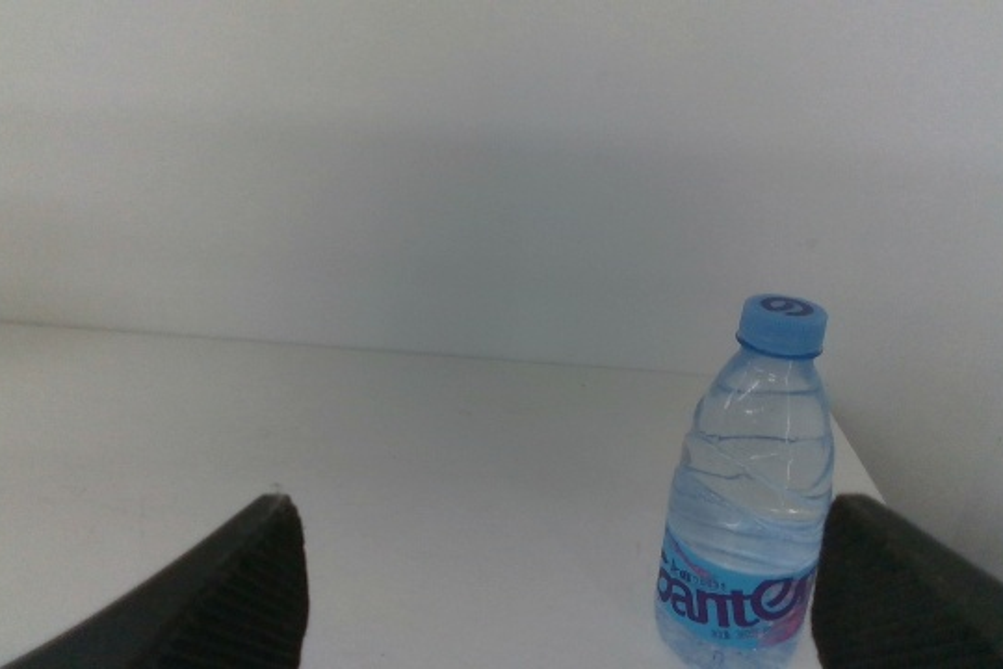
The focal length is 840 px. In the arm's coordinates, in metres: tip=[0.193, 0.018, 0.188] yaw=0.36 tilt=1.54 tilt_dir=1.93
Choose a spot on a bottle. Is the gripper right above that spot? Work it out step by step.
Bottle: at (751, 484)
Where the gripper would land: below the image
Gap right in the image ≈ 0.093 m
Gap up in the image ≈ 0.185 m
Image right, in the arm's axes = (cos(yaw), sin(yaw)) = (cos(0.36), sin(0.36)) = (0.936, 0.352)
Image up, in the arm's axes = (-sin(yaw), cos(yaw)) = (-0.352, 0.936)
Move = gap right × image right + gap up × image up = 0.093 × (0.936, 0.352) + 0.185 × (-0.352, 0.936) = (0.022, 0.206) m
Target = tip + move = (0.193, 0.018) + (0.022, 0.206) = (0.215, 0.224) m
Length of the move = √(0.022² + 0.206²) = 0.207 m
Lined up (within 0.02 m)? 0.207 ≥ 0.02, so no
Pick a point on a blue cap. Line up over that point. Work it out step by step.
Blue cap: at (784, 322)
Where the gripper would land: below the image
Gap right in the image ≈ 0.094 m
Gap up in the image ≈ 0.193 m
Image right, in the arm's axes = (cos(yaw), sin(yaw)) = (cos(0.36), sin(0.36)) = (0.936, 0.352)
Image up, in the arm's axes = (-sin(yaw), cos(yaw)) = (-0.352, 0.936)
Move = gap right × image right + gap up × image up = 0.094 × (0.936, 0.352) + 0.193 × (-0.352, 0.936) = (0.020, 0.214) m
Target = tip + move = (0.193, 0.018) + (0.020, 0.214) = (0.213, 0.232) m
Length of the move = √(0.020² + 0.214²) = 0.215 m
Lined up before moving (within 0.02 m)? 0.215 ≥ 0.02, so no
